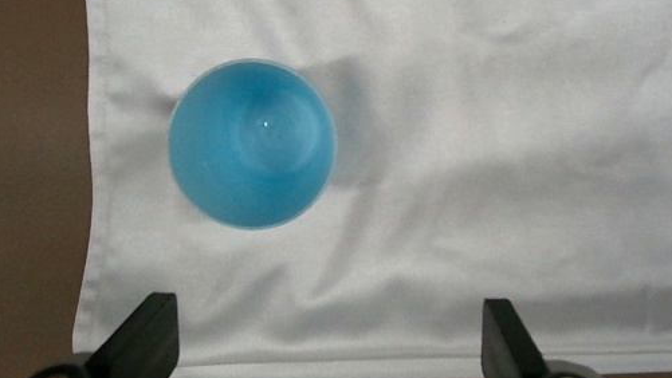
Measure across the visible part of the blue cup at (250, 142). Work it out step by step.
True size ≈ 7.9 cm
Endpoints: (192, 84), (311, 203)
Size in pixels = √((311 - 192)² + (203 - 84)²) = 168 px
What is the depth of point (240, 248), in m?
0.313
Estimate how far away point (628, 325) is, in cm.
31.9
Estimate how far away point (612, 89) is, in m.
0.316
